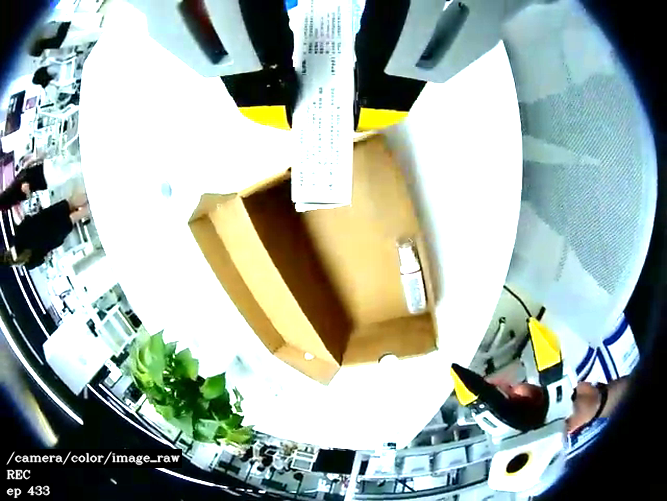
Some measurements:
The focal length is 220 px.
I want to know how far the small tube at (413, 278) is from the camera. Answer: 275 mm
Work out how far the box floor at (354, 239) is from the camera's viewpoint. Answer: 301 mm
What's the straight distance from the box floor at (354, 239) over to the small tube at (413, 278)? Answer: 97 mm
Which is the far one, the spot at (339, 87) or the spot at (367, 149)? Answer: the spot at (367, 149)
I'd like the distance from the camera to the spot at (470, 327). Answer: 325 mm
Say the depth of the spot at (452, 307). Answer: 315 mm
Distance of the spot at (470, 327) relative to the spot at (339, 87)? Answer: 440 mm
